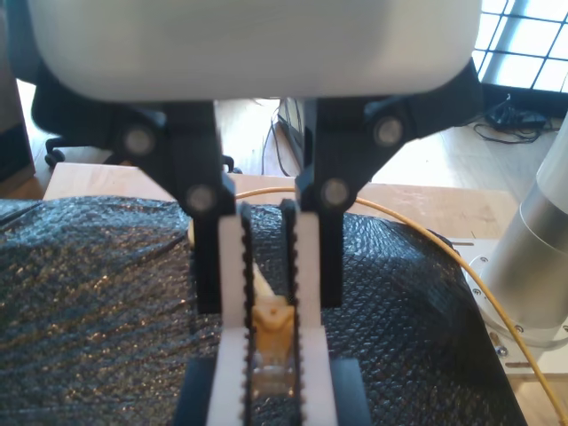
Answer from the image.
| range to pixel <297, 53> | 0.097m. |
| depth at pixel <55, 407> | 0.368m. |
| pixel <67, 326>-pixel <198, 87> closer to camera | Pixel <198, 87>. |
